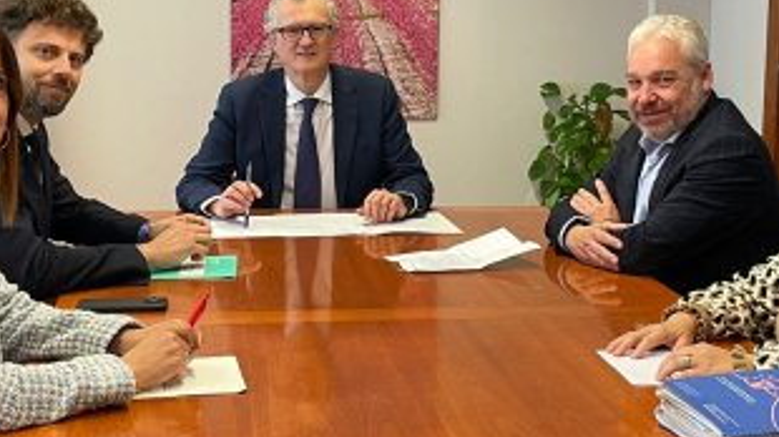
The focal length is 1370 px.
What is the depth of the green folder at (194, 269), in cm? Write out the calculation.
Edges: (155, 272), (238, 272)
True span ≈ 16.3 cm
Span in the image = 238 - 155 = 83 px
Depth = focal length · true span / span in the image = 1370 · 16.3 / 83 = 269.0 cm
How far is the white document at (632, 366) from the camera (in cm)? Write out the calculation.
Edges: (598, 354), (666, 356)
True span ≈ 10.1 cm
Span in the image = √((666 - 598)² + (356 - 354)²) = 68 px
Depth = focal length · true span / span in the image = 1370 · 10.1 / 68 = 203.5 cm
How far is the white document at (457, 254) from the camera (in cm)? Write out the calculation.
Edges: (387, 261), (538, 244)
True span ≈ 31.2 cm
Span in the image = √((538 - 387)² + (261 - 244)²) = 152 px
Depth = focal length · true span / span in the image = 1370 · 31.2 / 152 = 281.2 cm
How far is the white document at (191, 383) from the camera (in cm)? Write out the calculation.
Edges: (138, 394), (246, 388)
True span ≈ 15.1 cm
Span in the image = √((246 - 138)² + (394 - 388)²) = 108 px
Depth = focal length · true span / span in the image = 1370 · 15.1 / 108 = 191.5 cm
